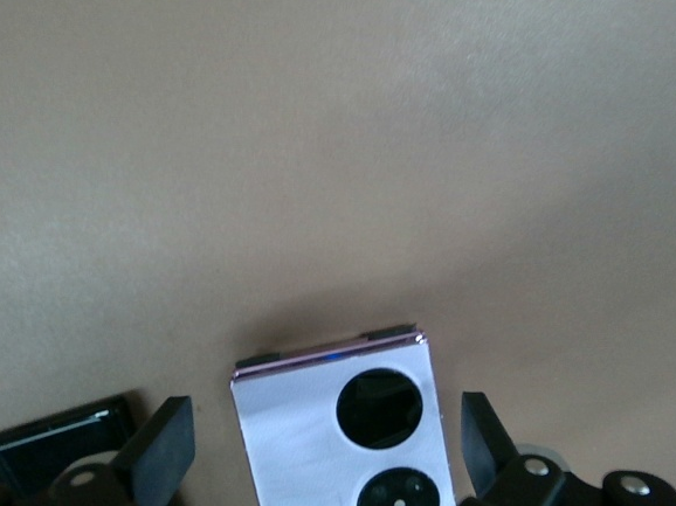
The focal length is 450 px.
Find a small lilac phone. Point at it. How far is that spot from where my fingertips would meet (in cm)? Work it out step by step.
Where the fingertips would meet: at (329, 403), depth ≈ 16.4 cm
Small lilac phone: at (345, 428), depth ≈ 16.7 cm
Ahead = object depth - fingertip depth = 16.7 - 16.4 = 0.3 cm
Right of the fingertips ≈ 0.6 cm
Down from the fingertips ≈ 1.1 cm
Straight-line distance = √(ahead² + right² + down²) = √(0.3² + 0.6² + 1.1²) = 1.3 cm
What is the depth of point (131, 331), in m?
0.170
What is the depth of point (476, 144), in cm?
17.3
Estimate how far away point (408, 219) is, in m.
0.174
